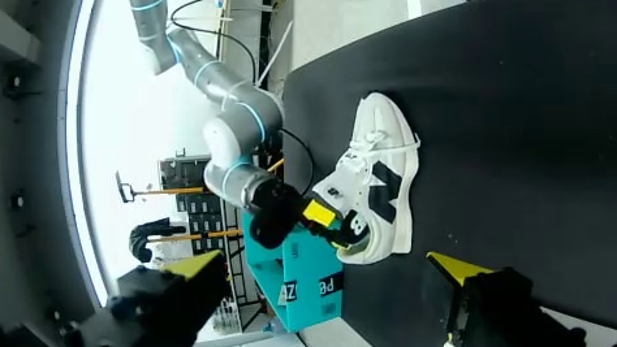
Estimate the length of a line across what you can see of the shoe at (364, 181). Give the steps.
Real size ≈ 28.6 cm
Opposite edges: (358, 264), (372, 93)
Size in the image = √((372 − 358)² + (264 − 93)²) = 172 px
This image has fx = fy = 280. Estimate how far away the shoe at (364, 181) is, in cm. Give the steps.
Distance from the camera = focal length × real size / size in the image = 280 × 28.6 / 172 = 46.6 cm
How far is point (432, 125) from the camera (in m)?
0.40
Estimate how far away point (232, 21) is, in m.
3.04
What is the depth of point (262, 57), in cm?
331.5
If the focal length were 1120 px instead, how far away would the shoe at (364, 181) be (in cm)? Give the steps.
Distance from the camera = focal length × real size / size in the image = 1120 × 28.6 / 172 = 186.2 cm
